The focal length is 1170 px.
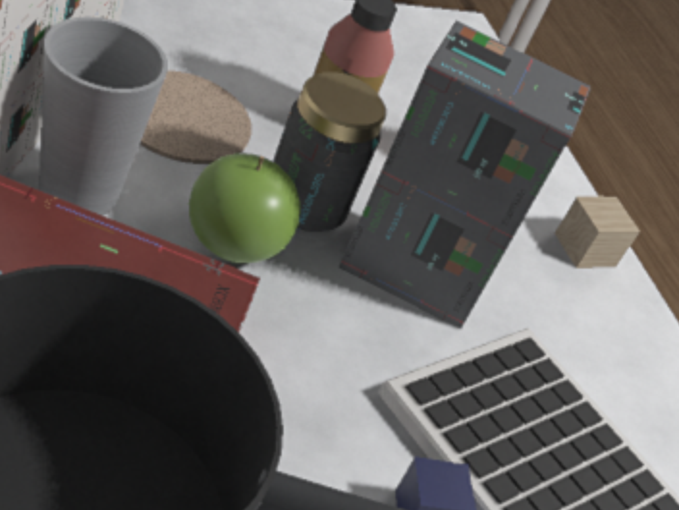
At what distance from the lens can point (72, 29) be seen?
0.70m

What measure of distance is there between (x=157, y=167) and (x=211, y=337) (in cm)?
23.9

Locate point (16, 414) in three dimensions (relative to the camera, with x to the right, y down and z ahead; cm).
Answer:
(-16.9, 8.3, 60.9)

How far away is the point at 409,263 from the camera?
0.76m

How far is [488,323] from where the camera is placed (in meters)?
0.79

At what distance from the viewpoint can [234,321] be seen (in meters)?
0.66

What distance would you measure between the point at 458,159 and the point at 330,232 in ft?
0.44

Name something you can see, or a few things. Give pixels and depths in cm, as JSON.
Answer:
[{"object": "box", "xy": [461, 172], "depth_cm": 70.3}, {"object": "cube", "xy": [438, 491], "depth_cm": 62.3}, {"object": "coaster", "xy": [195, 120], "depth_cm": 83.7}]

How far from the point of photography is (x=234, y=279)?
0.69 metres

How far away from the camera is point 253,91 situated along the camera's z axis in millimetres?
891

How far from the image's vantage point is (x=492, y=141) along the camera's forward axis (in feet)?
2.25

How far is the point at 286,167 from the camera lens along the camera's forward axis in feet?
2.51

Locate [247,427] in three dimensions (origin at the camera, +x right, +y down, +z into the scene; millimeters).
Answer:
(-46, 86, 577)
